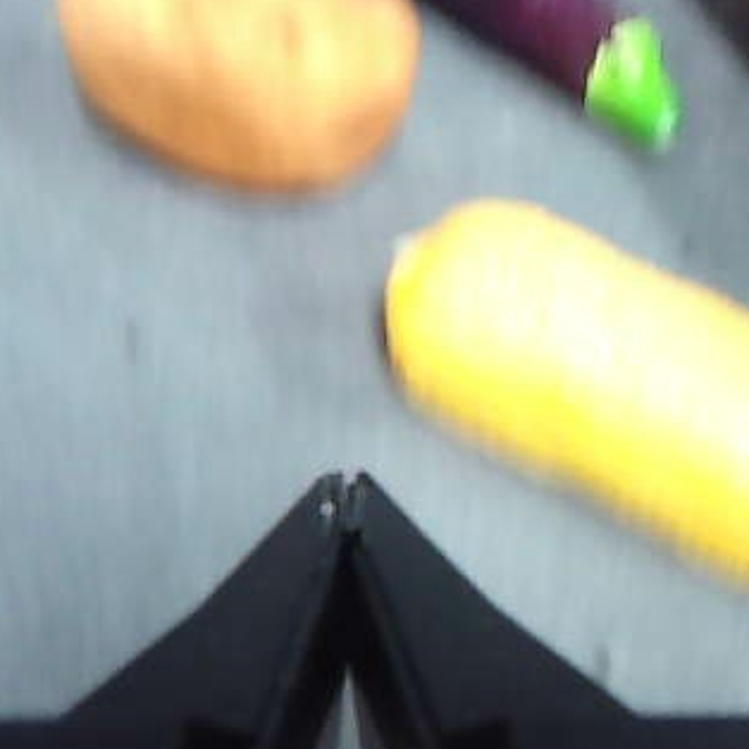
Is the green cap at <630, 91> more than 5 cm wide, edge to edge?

nope

